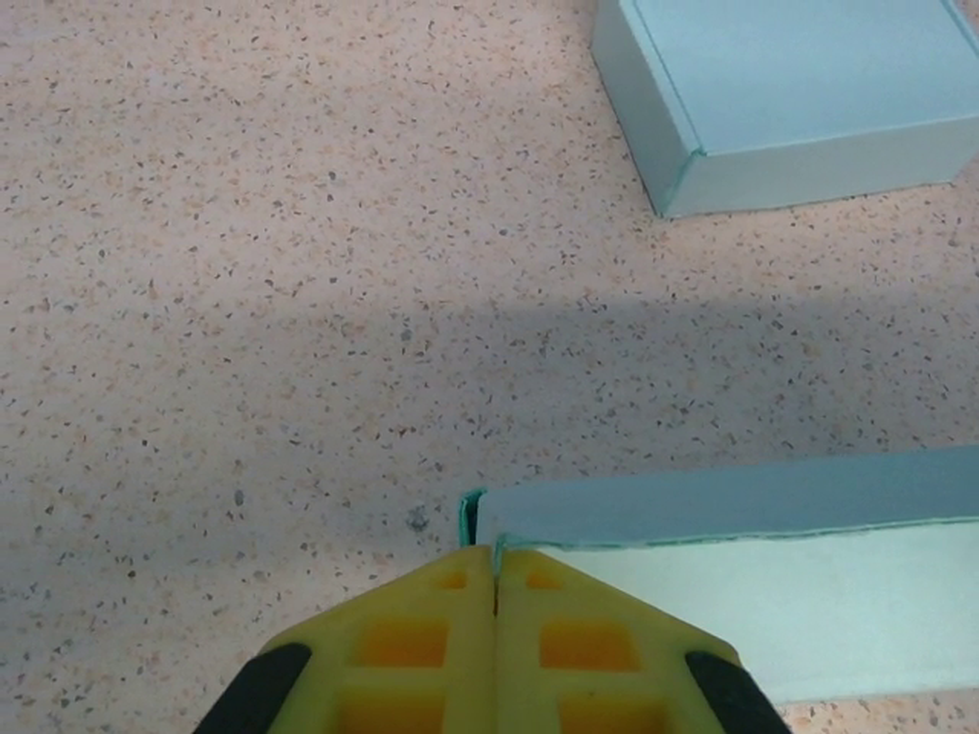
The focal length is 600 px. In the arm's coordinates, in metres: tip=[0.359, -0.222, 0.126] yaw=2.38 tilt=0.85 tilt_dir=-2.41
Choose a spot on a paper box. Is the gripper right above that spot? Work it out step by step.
Paper box: pixel (831, 566)
Where the gripper would land: (467, 591)
Offset right in the image ≈ 0.060 m
Offset up in the image ≈ 0.004 m
Image right, in the arm's axes = (cos(yaw), sin(yaw)) = (cos(2.38), sin(2.38)) = (-0.724, 0.690)
Image up, in the arm's axes = (-sin(yaw), cos(yaw)) = (-0.690, -0.724)
Move = offset right × image right + offset up × image up = 0.060 × (-0.724, 0.690) + 0.004 × (-0.690, -0.724) = (-0.046, 0.039) m
New position = tip + move = (0.359, -0.222) + (-0.046, 0.039) = (0.313, -0.183) m
Distance to move = √((-0.046)² + 0.039²) = 0.060 m
Lined up (within 0.02 m)? 0.060 ≥ 0.02, so no
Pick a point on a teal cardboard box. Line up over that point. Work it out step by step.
Teal cardboard box: pixel (753, 103)
Where the gripper would land: (467, 591)
Offset right in the image ≈ 0.108 m
Offset up in the image ≈ 0.183 m
Image right, in the arm's axes = (cos(yaw), sin(yaw)) = (cos(2.38), sin(2.38)) = (-0.724, 0.690)
Image up, in the arm's axes = (-sin(yaw), cos(yaw)) = (-0.690, -0.724)
Move = offset right × image right + offset up × image up = 0.108 × (-0.724, 0.690) + 0.183 × (-0.690, -0.724) = (-0.204, -0.058) m
New position = tip + move = (0.359, -0.222) + (-0.204, -0.058) = (0.155, -0.280) m
Distance to move = √((-0.204)² + (-0.058)²) = 0.212 m
Lined up before the move (within 0.02 m)? 0.212 ≥ 0.02, so no
